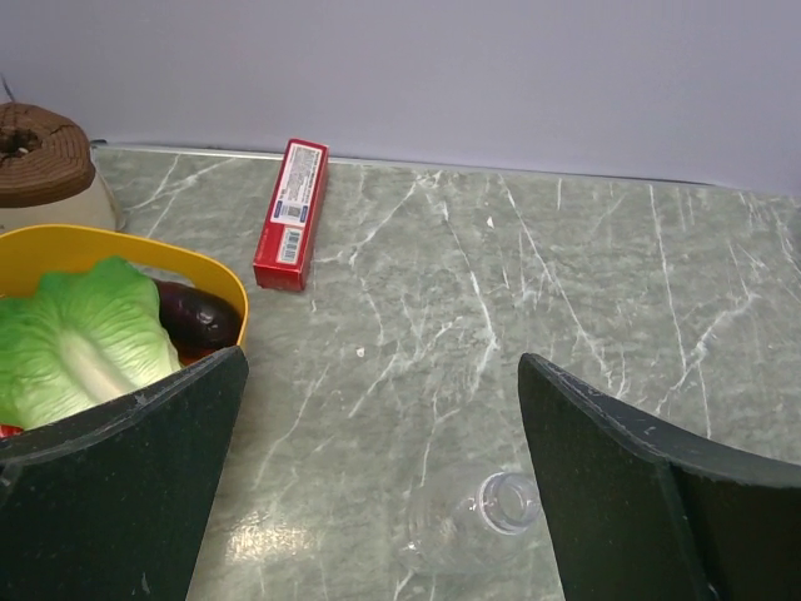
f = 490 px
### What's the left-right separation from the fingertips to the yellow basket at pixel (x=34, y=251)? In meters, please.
0.281 m left

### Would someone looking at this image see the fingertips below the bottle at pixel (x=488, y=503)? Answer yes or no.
no

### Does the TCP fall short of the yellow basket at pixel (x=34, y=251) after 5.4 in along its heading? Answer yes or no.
yes

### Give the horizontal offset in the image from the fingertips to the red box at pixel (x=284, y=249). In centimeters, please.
11.5 cm left

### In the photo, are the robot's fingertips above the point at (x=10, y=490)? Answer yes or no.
yes

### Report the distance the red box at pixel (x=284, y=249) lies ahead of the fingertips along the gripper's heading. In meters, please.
approx. 0.279 m

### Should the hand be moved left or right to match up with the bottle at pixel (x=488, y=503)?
right

